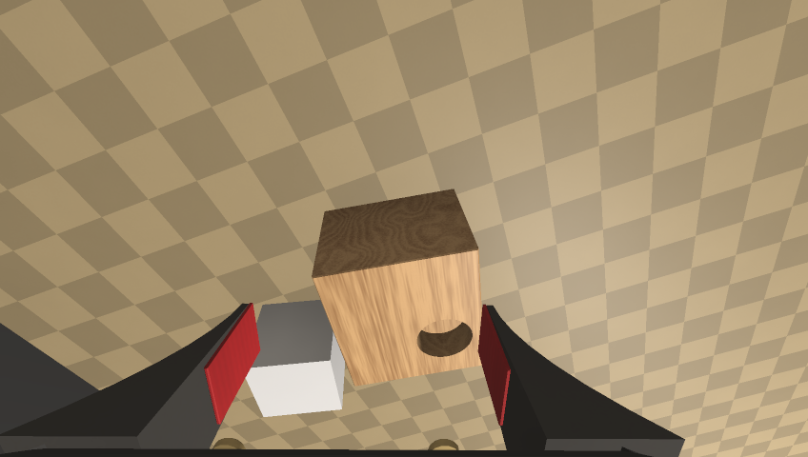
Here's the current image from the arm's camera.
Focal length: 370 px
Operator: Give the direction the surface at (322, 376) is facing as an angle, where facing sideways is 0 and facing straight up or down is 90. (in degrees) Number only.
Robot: 90
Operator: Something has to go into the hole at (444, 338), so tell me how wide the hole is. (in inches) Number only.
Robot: 1
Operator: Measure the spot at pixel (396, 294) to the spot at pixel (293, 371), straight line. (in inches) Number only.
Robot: 3
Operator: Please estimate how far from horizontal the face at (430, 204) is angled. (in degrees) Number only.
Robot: 90
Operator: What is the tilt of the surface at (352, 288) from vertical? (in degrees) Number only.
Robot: 90
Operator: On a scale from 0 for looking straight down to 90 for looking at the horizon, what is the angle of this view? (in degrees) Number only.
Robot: 34
